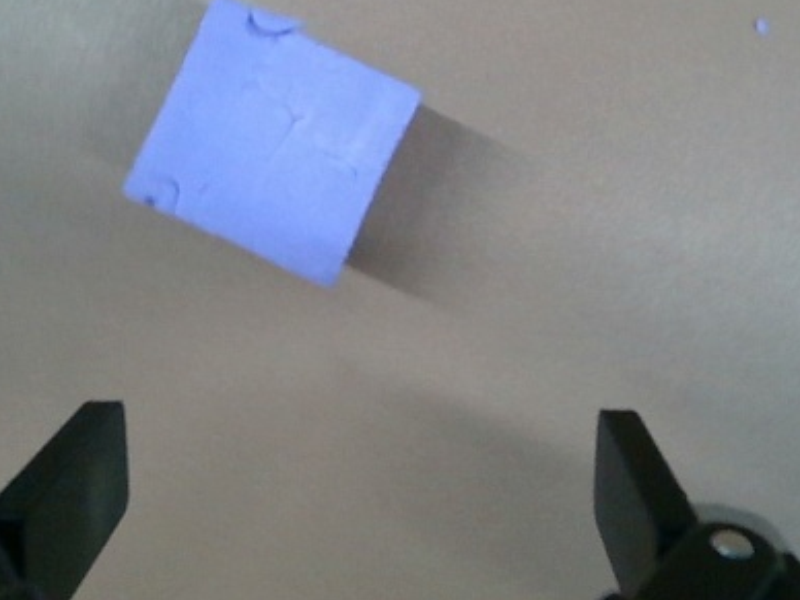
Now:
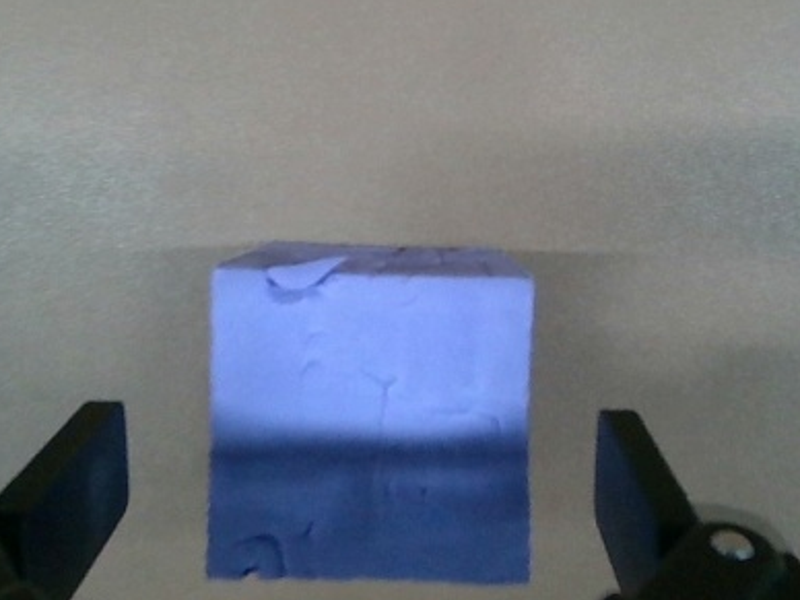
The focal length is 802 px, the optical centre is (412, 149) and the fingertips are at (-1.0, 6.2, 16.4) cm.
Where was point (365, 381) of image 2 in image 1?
[283, 110]
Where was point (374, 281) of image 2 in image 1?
[318, 47]
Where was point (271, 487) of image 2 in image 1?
[190, 152]
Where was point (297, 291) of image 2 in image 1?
[266, 32]
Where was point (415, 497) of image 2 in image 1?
[283, 198]
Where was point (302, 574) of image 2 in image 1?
[187, 215]
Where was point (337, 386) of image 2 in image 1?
[263, 105]
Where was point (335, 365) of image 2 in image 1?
[267, 91]
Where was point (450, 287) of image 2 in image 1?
[365, 74]
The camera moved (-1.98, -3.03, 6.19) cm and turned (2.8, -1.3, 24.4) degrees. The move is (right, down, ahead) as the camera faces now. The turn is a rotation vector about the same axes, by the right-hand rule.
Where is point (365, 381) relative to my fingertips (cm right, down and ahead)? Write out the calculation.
Match in image 1: (283, 110)
Lens distortion: small
Corrected for the turn = (283, 110) rotated by (-2.8, 1.3, -24.4) degrees = (305, 201)
Parallax in y = 201 − 381 = -180 px
Pixels from centre = 201 − 149 = 52 px
Depth = (focal length × move down − pixels from centre × move ahead) ÷ parallax = (802 × (-3.03) − 52 × 6.19) ÷ (-180) = (-2430.06 − 321.88) ÷ (-180) = -2751.94 ÷ (-180) = 15.3 cm
Right of the camera = (x − centre x) × depth ÷ focal length = (365 − 412) × 15.3 ÷ 802 = -0.9 cm
Down from the camera = (y − centre y) × depth ÷ focal length = (381 − 149) × 15.3 ÷ 802 = 4.4 cm
From the fingertips = (right, down, depth) − fingertips = (-0.9, 4.4, 15.3) − (-1.0, 6.2, 16.4) = (0.1, -1.8, -1.1) cm
Would the fingertips close on that exact spot? no
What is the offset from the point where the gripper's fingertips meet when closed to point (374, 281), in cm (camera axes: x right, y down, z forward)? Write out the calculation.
Match in image 1: (318, 47)
Lens distortion: small
Corrected for the turn = (318, 47) rotated by (-2.8, 1.3, -24.4) degrees = (311, 129)
Parallax in y = 129 − 281 = -152 px
Pixels from centre = 129 − 149 = -20 px
Depth = (focal length × move down − pixels from centre × move ahead) ÷ parallax = (802 × (-3.03) − (-20) × 6.19) ÷ (-152) = (-2430.06 − (-123.8)) ÷ (-152) = -2306.26 ÷ (-152) = 15.2 cm
Right of the camera = (x − centre x) × depth ÷ focal length = (374 − 412) × 15.2 ÷ 802 = -0.7 cm
Down from the camera = (y − centre y) × depth ÷ focal length = (281 − 149) × 15.2 ÷ 802 = 2.5 cm
From the fingertips = (right, down, depth) − fingertips = (-0.7, 2.5, 15.2) − (-1.0, 6.2, 16.4) = (0.3, -3.7, -1.2) cm
Would the fingertips close on that exact spot? no
